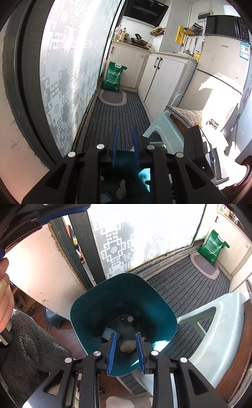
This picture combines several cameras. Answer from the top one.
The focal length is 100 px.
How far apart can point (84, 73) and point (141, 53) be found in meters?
1.134

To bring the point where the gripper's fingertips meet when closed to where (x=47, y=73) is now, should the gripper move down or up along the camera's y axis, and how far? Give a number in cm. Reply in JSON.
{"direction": "up", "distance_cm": 9.6}

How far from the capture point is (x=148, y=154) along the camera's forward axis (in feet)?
0.244

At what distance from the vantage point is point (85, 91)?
541mm

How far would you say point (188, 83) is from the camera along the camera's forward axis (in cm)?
60.5

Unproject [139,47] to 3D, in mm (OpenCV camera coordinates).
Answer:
(208, -822, 1237)

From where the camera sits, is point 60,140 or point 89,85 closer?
point 60,140

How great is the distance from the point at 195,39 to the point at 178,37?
0.314 m

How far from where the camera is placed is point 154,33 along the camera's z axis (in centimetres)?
129.7

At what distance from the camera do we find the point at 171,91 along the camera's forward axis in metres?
0.704

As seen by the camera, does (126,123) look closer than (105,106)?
Yes

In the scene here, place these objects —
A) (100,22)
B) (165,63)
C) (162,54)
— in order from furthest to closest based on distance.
(162,54), (165,63), (100,22)

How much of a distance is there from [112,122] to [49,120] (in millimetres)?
688

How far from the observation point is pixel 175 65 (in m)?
0.673

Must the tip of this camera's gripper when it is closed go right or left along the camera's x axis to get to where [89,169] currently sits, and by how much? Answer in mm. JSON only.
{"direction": "left", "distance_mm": 24}

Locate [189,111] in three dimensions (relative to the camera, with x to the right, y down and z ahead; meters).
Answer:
(0.286, 0.034, 0.361)

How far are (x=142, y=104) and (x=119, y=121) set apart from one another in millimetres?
513

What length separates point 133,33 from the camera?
1460mm

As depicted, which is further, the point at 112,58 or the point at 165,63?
the point at 112,58

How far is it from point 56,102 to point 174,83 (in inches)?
29.55

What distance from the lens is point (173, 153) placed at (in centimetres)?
23.7

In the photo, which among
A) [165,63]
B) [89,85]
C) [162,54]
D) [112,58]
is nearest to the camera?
[89,85]

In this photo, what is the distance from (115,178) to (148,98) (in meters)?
0.910

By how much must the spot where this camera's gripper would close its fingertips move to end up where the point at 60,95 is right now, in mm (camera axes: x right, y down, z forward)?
(-184, -60, 102)

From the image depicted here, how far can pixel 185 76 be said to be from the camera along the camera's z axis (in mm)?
597

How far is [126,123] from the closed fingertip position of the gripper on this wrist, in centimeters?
77.2

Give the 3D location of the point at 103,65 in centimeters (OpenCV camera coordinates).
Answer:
(-34.6, -63.1, 146.6)
